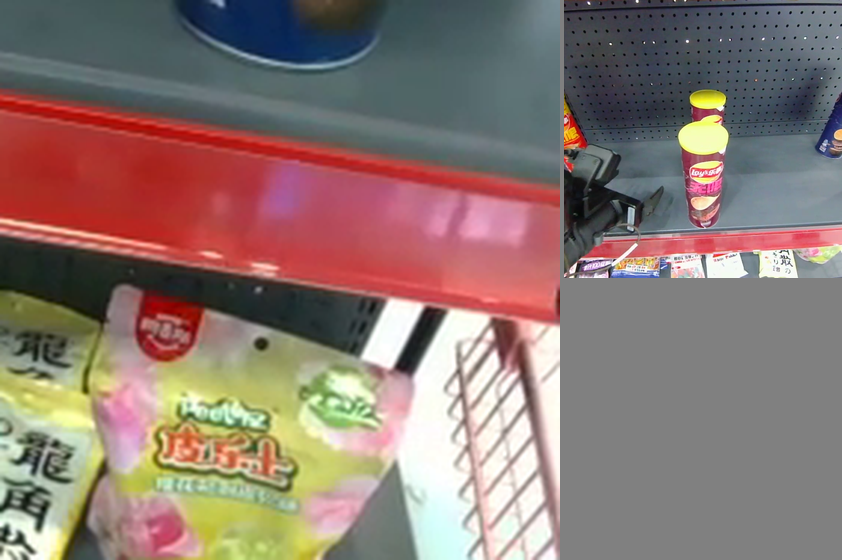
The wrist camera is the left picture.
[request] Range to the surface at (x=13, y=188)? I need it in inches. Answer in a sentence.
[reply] The estimated depth of the surface at (x=13, y=188) from the camera is 10.7 inches.
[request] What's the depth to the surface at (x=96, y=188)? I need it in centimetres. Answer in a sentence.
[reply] From where the picture was taken, the surface at (x=96, y=188) is about 27.5 centimetres away.
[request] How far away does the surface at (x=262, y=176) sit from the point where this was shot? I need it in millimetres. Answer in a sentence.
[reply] Along the camera's viewing axis, the surface at (x=262, y=176) is 280 millimetres out.
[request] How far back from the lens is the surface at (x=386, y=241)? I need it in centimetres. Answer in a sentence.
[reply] The surface at (x=386, y=241) is at a depth of 29.3 centimetres.
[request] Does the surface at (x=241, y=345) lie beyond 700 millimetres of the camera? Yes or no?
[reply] No
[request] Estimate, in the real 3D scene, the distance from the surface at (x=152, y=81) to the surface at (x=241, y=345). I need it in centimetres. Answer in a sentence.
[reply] From the surface at (x=152, y=81) to the surface at (x=241, y=345) it is 27.0 centimetres.
